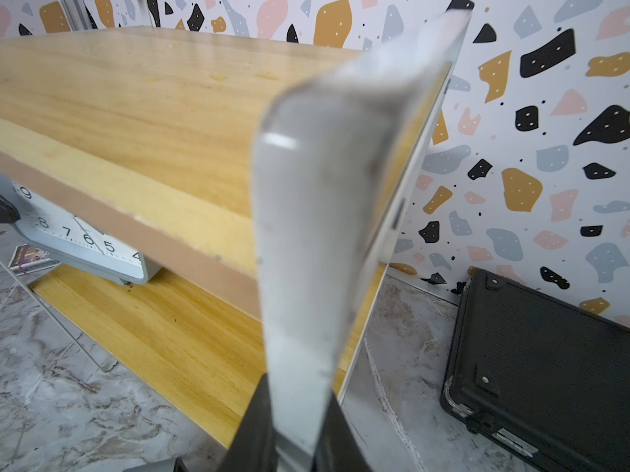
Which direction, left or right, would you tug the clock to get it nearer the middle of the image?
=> Right
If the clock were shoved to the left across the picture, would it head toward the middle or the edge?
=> The edge
